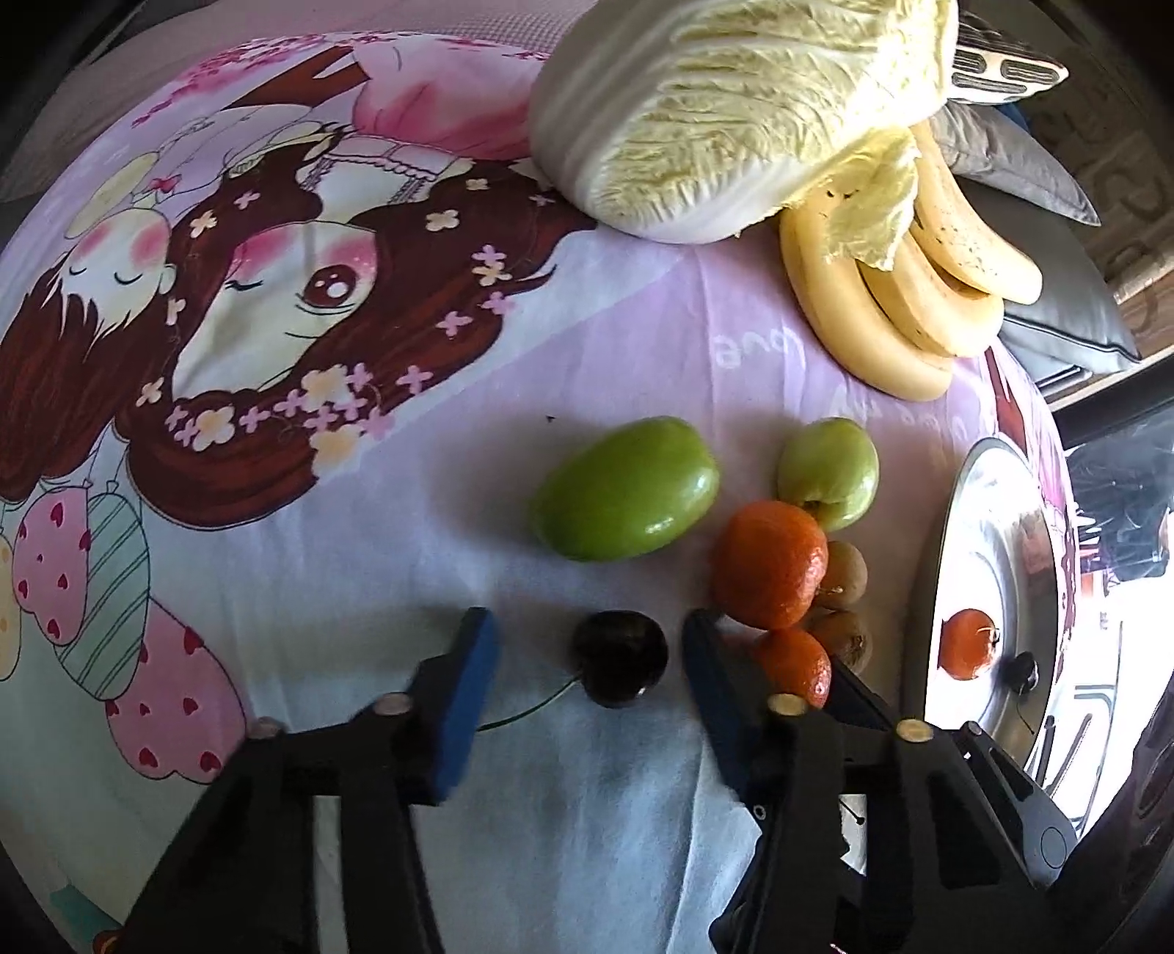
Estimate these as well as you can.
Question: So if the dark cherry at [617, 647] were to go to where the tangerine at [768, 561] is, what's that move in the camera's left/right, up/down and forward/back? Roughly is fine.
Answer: 4 cm right, 2 cm up, 1 cm forward

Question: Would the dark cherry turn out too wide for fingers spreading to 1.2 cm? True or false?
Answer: true

